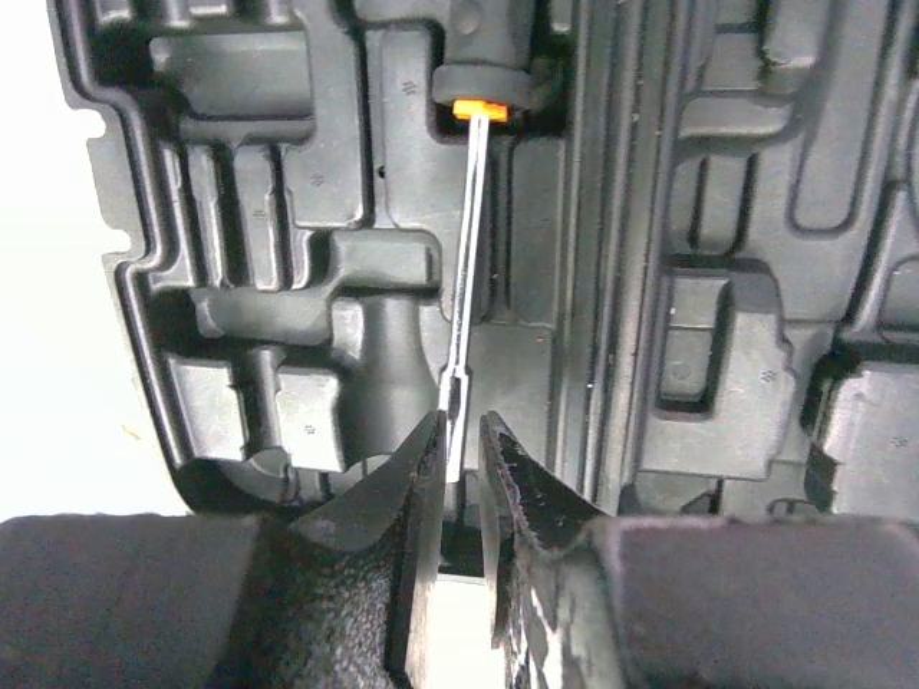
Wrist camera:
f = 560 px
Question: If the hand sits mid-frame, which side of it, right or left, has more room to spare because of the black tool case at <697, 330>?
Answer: Left.

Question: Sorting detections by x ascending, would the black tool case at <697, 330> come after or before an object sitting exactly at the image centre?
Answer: After.

